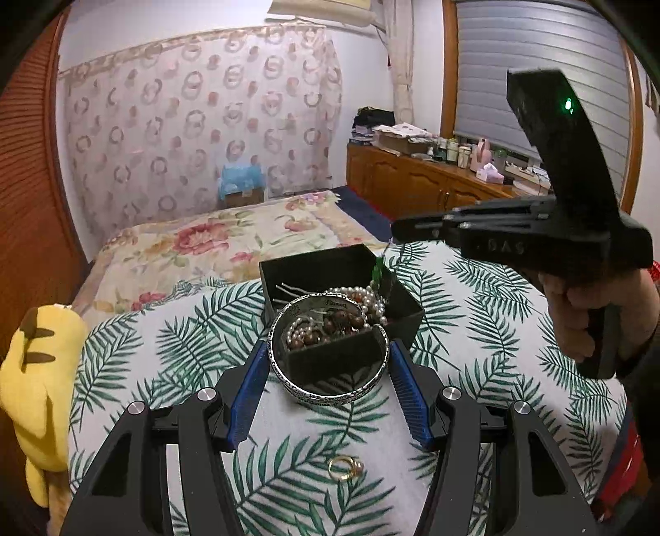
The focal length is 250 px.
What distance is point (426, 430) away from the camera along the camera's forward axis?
64mm

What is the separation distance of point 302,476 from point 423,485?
94mm

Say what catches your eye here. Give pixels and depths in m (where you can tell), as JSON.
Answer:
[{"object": "gold ring", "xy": [345, 468]}, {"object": "green pendant", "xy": [378, 272]}, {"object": "yellow plush toy", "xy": [37, 371]}, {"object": "black jewelry box", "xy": [313, 268], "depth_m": 0.292}, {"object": "silver cuff bangle", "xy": [330, 363]}, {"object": "floral bedspread", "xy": [214, 243], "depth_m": 0.993}]

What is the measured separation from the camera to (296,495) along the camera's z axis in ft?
0.442

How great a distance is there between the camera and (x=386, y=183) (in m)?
1.803

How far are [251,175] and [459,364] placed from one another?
1.984 meters

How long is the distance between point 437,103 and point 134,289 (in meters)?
2.271

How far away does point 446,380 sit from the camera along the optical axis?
21.7cm

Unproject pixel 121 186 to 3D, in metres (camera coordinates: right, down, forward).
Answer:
(-1.592, -0.718, 1.352)

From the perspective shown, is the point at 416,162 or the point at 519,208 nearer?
the point at 519,208

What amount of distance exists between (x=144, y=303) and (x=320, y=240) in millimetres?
703

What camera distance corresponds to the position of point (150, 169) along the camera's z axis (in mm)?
1418

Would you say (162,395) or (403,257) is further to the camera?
(403,257)

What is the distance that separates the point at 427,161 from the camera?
1.483 meters

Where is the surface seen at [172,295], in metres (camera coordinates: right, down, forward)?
(-0.473, 0.044, 0.657)

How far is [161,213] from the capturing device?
1.649 meters

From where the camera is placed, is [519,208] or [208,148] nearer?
[519,208]

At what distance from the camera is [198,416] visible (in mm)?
62
